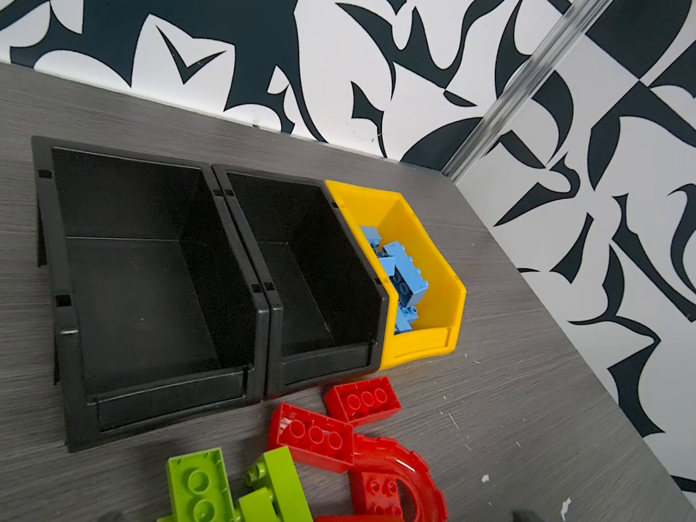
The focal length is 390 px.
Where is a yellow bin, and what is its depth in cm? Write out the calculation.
Position in the image: (372, 208)
Edge pixels: (382, 191), (431, 356)
Span in pixels = sqrt((431 - 382)^2 + (356 - 191)^2) = 172 px
Actual span: about 19.1 cm
Distance from the camera = focal length * actual span / span in pixels = 390 * 19.1 / 172 = 43.3 cm
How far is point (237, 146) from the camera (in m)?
0.53
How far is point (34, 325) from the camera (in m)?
0.27
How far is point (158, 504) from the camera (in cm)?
24.4
